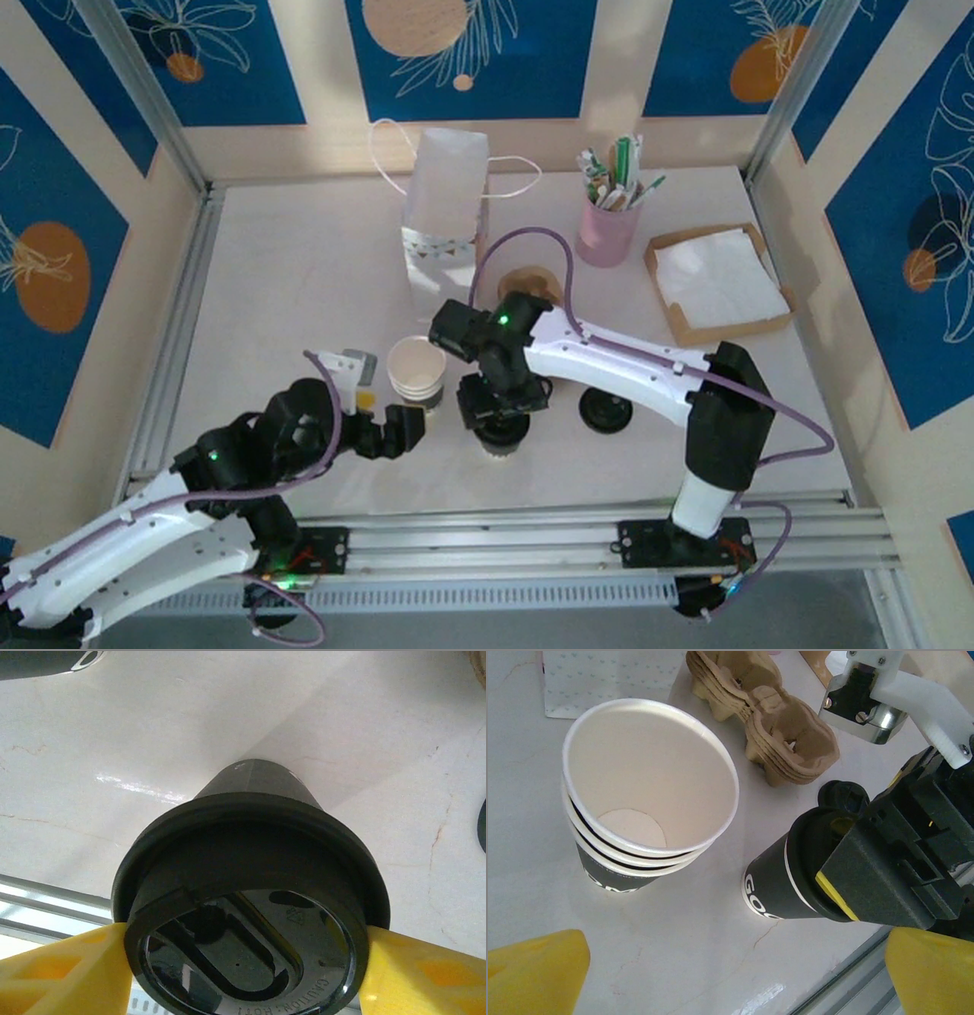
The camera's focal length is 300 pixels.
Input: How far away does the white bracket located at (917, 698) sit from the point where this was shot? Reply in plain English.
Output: About 13.4 cm from the camera.
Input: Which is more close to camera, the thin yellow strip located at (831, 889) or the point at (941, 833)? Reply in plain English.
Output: I'd say the point at (941, 833).
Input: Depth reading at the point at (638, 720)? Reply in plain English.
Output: Its depth is about 16.7 cm.
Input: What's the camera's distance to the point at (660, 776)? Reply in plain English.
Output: 20.9 cm, roughly.
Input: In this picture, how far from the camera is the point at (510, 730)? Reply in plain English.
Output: Estimated at 26.4 cm.
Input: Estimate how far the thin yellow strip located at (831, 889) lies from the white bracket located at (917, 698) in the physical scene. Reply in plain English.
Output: I'd say 10.3 cm.
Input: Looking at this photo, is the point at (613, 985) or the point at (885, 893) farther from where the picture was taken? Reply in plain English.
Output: Looks like the point at (613, 985).
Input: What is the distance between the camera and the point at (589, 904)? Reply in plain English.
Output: Around 23.8 cm.
